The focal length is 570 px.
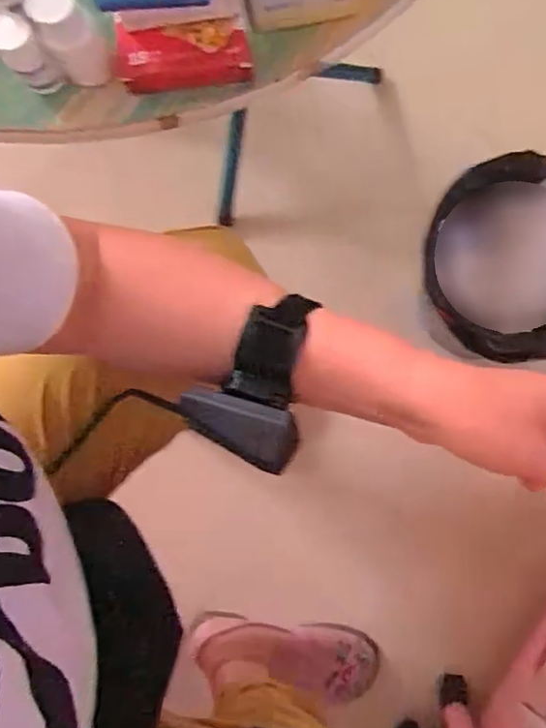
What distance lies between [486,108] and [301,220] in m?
0.769

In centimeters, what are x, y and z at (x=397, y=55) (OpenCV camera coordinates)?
(26.5, -65.2, 113.1)

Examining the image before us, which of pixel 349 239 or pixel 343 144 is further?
pixel 349 239

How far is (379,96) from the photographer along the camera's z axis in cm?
81.4

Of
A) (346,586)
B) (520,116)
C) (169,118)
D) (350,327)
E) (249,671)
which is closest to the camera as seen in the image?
(350,327)

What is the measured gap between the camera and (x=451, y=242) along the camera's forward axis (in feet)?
2.074

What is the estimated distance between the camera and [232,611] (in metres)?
0.807

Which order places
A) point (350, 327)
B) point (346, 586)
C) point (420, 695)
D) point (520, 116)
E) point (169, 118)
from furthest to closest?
point (520, 116)
point (346, 586)
point (420, 695)
point (169, 118)
point (350, 327)

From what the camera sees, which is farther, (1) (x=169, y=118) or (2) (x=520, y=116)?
(2) (x=520, y=116)

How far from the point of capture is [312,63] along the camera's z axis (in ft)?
1.256

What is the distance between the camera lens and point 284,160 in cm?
79.8

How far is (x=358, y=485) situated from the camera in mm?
837

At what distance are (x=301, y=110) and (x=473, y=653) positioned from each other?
0.743 metres

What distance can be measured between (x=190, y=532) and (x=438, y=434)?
23.33 inches

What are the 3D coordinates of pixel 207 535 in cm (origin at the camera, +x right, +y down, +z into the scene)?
(-8.4, 23.7, 83.4)

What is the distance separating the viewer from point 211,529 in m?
0.836

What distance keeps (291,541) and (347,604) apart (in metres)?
0.112

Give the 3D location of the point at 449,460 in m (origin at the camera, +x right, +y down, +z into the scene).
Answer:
(0.258, 0.139, 0.810)

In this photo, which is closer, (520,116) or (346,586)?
(346,586)

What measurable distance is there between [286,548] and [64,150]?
2.191 ft

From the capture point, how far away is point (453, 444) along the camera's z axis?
1.007 ft

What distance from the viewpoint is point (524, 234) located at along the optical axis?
1.982ft

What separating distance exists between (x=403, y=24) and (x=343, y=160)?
52.0 centimetres
